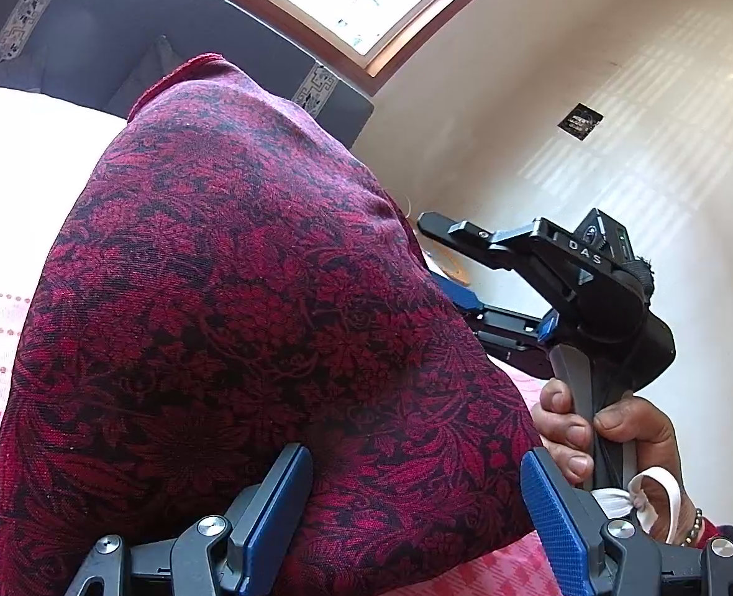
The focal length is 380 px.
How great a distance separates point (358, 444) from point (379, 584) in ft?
0.16

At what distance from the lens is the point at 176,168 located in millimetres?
121

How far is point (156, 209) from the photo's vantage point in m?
0.11

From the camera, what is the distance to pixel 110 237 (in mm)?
99

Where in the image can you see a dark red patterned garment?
[240, 327]

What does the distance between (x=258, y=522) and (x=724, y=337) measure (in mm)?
1508

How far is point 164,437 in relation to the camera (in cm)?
9.4

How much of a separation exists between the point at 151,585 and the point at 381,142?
62.61 inches

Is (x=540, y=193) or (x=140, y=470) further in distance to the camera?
(x=540, y=193)

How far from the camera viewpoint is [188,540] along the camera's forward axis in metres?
0.07

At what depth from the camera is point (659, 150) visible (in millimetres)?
1124

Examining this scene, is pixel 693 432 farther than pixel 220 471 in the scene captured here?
Yes

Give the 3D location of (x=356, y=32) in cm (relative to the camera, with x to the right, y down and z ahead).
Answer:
(-7.8, -108.7, 128.7)

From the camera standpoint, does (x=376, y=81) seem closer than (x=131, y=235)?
No

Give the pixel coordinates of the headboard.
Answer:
(122,4)

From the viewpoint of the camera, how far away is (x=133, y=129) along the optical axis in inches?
4.98

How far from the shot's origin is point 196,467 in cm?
9.9

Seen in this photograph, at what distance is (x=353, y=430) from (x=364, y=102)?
1322 mm

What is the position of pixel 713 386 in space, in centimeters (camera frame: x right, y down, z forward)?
(119.9, 26.8, 89.8)
